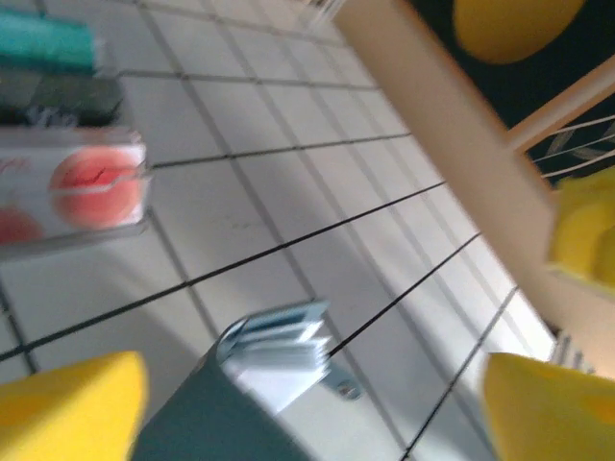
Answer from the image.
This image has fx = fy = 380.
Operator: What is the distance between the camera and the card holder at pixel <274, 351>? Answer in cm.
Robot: 17.8 cm.
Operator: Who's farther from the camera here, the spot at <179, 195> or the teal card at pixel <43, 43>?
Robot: The spot at <179, 195>.
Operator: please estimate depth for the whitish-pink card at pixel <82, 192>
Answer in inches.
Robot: 8.6 in.
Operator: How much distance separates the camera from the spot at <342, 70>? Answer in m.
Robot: 0.617 m.
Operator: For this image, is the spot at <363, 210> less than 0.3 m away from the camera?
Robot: Nope.
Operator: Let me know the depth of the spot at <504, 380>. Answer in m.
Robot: 0.079 m.
